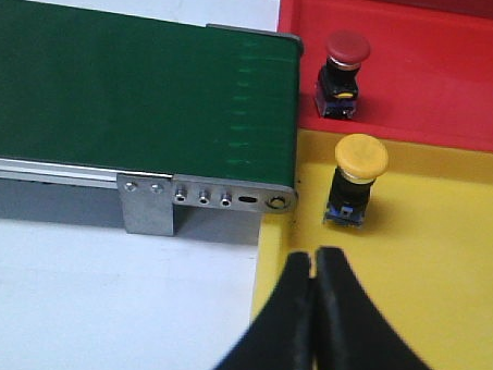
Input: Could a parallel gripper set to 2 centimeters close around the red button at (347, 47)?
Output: No.
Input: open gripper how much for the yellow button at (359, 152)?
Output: The yellow button at (359, 152): about 4 centimeters.
